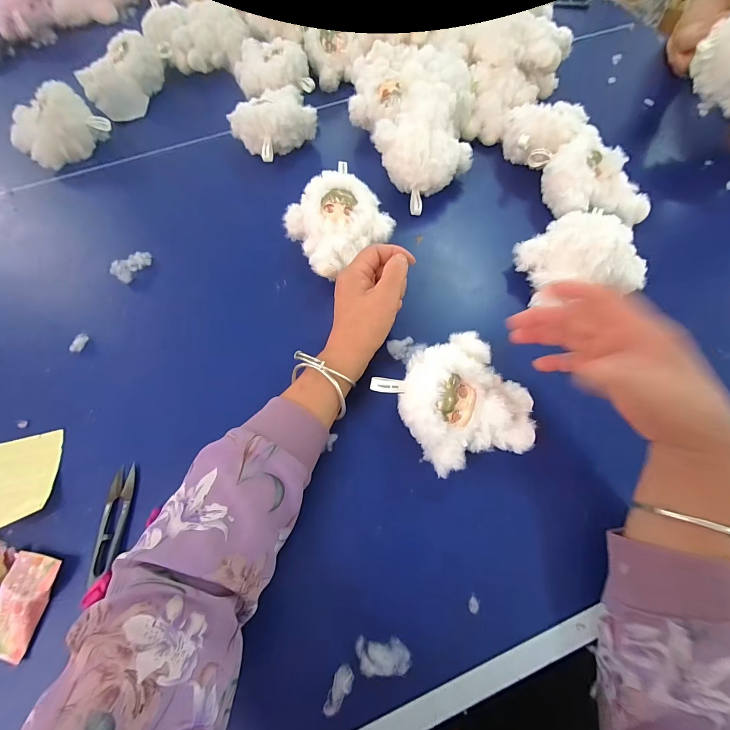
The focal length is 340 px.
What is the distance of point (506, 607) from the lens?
0.282m

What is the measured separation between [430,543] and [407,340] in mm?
201

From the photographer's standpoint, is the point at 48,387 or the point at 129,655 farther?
the point at 48,387

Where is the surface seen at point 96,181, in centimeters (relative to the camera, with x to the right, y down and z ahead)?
(-40.3, -27.6, 50.5)

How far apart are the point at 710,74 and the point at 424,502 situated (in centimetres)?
61.9

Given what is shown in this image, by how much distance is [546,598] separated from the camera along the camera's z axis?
0.277 meters

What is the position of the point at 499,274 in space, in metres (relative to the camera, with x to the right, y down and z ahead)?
(0.168, -0.113, 0.420)

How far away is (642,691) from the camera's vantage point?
23.0 cm

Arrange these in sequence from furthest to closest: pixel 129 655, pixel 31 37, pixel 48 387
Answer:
pixel 31 37 → pixel 48 387 → pixel 129 655

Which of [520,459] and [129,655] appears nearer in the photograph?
[129,655]

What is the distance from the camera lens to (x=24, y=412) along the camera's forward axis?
0.361 meters

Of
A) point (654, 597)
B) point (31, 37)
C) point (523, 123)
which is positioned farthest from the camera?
point (31, 37)

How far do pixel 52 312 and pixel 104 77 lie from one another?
0.413 meters

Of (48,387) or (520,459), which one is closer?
(520,459)

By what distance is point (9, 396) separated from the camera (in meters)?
0.369

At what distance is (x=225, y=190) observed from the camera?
0.500 meters

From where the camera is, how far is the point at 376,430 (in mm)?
336

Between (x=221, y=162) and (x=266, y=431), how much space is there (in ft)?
1.428

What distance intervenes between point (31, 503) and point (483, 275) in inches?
21.00

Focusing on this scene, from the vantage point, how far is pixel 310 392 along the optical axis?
306 mm

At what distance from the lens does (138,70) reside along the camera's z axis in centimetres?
54.5

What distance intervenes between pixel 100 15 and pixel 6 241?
558 millimetres

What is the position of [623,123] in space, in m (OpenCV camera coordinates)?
(0.432, -0.403, 0.563)
